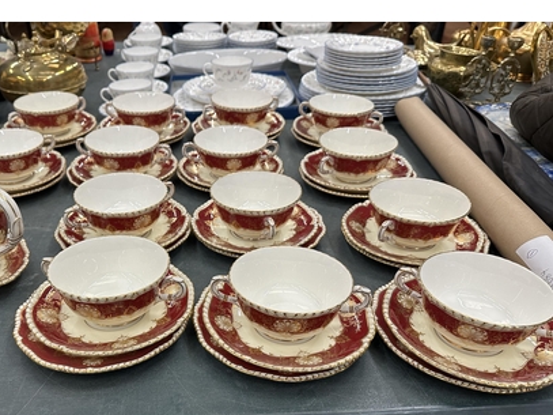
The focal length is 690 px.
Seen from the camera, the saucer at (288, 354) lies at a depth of 25.8 in.
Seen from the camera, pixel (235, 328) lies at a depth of 26.8 in.
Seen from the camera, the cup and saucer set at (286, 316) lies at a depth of 24.9 in.
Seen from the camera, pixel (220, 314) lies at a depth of 27.3 in.
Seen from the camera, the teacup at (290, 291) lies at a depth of 29.1 in.
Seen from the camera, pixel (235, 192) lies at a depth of 34.8 in.
